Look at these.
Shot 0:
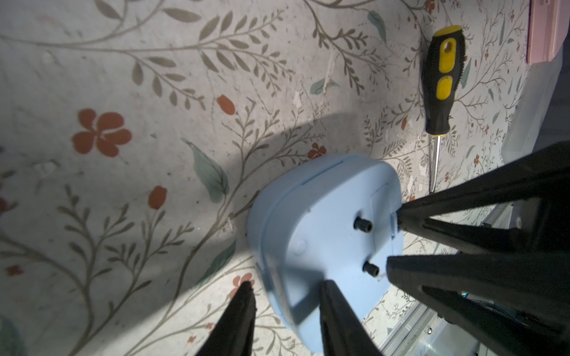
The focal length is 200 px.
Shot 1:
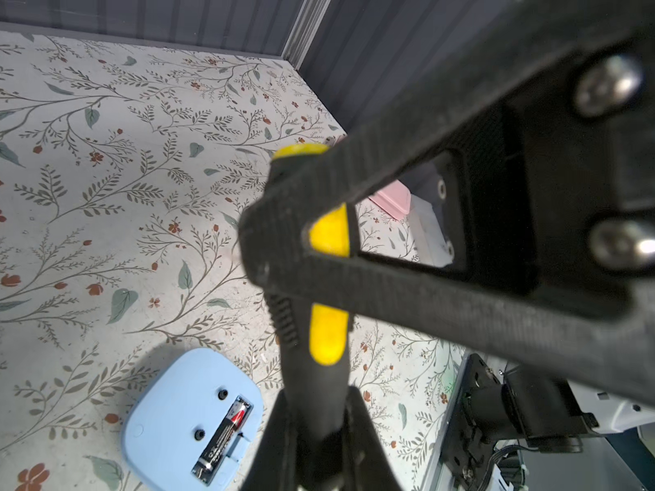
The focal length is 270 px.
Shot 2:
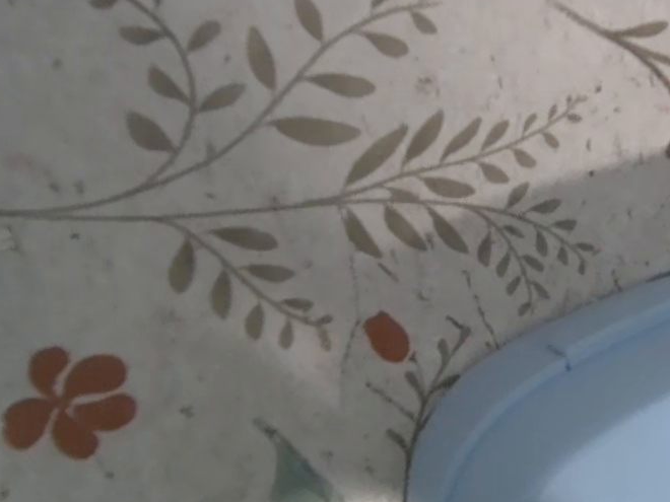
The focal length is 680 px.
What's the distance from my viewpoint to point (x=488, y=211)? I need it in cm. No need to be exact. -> Depth: 12 centimeters.
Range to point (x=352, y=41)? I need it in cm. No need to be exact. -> It's 11 centimeters away.
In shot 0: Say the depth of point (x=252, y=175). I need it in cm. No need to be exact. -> 11 centimeters, roughly.
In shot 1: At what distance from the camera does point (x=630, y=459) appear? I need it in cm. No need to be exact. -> Point (x=630, y=459) sits about 59 centimeters away.
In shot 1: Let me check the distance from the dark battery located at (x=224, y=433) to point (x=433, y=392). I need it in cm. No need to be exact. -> About 31 centimeters.
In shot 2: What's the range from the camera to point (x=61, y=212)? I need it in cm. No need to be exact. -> 11 centimeters or so.
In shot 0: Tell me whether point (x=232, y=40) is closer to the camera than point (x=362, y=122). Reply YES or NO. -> YES
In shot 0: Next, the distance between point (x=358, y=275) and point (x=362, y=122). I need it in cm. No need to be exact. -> Best guess: 10 centimeters.
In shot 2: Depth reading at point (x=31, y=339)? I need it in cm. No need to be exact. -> That's 11 centimeters.
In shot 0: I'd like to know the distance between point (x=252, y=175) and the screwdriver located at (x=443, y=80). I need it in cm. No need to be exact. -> Roughly 17 centimeters.
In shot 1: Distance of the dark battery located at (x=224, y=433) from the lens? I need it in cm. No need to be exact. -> About 21 centimeters.
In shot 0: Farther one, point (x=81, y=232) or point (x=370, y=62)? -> My answer is point (x=370, y=62).
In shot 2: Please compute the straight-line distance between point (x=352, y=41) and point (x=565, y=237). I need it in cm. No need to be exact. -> Approximately 5 centimeters.
